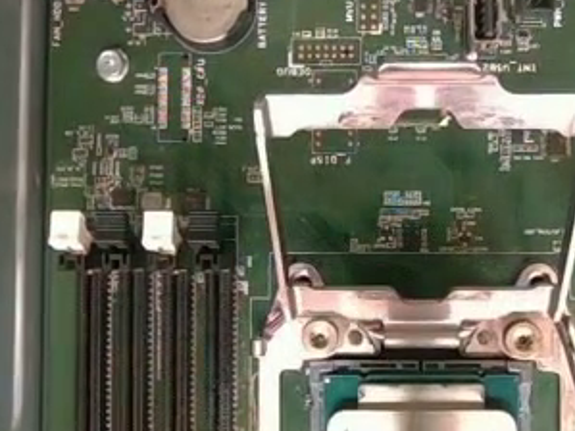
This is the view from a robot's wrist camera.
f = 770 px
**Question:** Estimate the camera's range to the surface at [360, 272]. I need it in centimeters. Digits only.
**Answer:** 18.1

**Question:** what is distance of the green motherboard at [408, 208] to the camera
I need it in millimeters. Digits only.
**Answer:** 179

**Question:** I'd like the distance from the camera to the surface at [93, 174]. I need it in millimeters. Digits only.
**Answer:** 191

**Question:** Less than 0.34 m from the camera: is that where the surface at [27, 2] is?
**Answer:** yep

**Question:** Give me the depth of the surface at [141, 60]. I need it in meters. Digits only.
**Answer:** 0.190

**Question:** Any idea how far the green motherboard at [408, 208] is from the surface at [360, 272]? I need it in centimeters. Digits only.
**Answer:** 1.9

